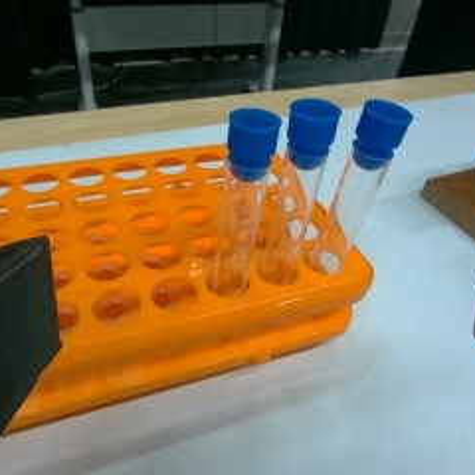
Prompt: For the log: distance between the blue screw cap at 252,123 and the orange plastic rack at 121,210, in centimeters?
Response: Roughly 9.7 centimeters in a straight line.

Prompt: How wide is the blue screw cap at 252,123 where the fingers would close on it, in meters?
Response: That'd be about 0.015 meters.

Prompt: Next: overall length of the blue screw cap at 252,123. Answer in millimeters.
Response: Looks like 22 millimeters.

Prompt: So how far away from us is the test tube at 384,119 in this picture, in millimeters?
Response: It's 136 millimeters away.

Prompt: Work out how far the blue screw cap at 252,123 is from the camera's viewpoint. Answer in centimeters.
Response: Maybe 13.1 centimeters.

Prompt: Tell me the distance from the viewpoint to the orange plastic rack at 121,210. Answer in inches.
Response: Roughly 8.1 inches.

